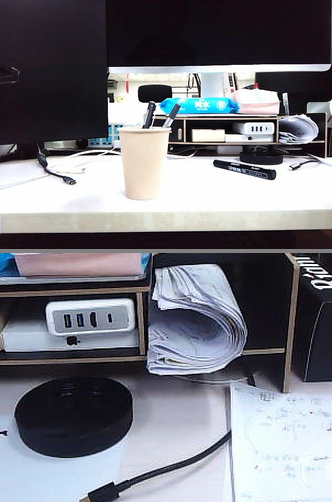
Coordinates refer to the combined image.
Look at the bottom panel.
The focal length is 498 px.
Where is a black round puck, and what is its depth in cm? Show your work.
Pixel: (72, 414)
Endpoints: (14, 417), (132, 417)
Span in the image = 132 - 14 = 118 px
Actual span: about 9.7 cm
Depth = focal length * actual span / span in the image = 498 * 9.7 / 118 = 40.9 cm
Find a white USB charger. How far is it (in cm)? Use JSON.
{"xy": [91, 317], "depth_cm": 43.2}
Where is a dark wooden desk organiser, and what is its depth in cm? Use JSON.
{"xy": [281, 294], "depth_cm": 44.3}
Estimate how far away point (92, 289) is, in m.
0.418
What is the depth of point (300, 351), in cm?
46.3
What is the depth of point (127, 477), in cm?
36.3
